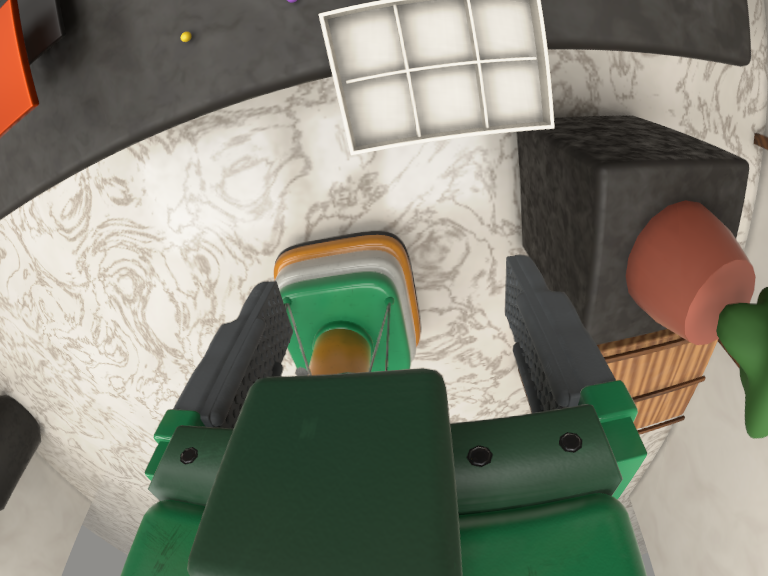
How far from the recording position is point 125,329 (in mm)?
1552

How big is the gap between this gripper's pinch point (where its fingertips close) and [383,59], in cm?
26.5

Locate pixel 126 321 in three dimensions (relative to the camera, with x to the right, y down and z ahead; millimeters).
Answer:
(-1237, 161, 1524)

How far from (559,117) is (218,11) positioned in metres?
1.049

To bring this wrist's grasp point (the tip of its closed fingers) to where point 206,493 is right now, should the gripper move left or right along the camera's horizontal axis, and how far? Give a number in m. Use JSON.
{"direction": "left", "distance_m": 0.039}

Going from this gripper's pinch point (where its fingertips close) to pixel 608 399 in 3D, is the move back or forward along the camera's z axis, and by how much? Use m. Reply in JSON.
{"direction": "back", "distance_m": 0.082}

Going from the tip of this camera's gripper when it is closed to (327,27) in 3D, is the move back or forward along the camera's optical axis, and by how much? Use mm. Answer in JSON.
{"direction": "forward", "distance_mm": 124}

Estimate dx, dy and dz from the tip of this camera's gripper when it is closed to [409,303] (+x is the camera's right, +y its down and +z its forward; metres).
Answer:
(0.077, 0.045, 1.033)

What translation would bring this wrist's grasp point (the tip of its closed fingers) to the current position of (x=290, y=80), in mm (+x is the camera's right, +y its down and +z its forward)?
(-106, -231, 206)

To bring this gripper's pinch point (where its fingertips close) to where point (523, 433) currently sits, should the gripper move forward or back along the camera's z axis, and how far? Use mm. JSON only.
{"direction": "back", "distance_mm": 93}

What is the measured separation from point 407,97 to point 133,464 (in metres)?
3.313

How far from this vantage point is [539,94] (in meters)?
0.320

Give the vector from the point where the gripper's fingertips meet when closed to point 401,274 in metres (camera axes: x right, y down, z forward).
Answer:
(0.048, -0.043, 0.957)

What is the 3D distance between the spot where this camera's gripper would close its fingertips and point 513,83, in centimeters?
28.4

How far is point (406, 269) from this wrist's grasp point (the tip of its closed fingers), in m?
1.033

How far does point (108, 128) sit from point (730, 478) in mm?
2743

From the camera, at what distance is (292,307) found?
3.515ft

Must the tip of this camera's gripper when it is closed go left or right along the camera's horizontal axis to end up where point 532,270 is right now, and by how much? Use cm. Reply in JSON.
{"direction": "right", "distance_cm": 5.1}

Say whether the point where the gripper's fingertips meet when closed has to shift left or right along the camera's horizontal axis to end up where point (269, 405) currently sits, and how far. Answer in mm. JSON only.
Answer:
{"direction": "left", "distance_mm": 20}

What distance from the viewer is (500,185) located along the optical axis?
1159 millimetres
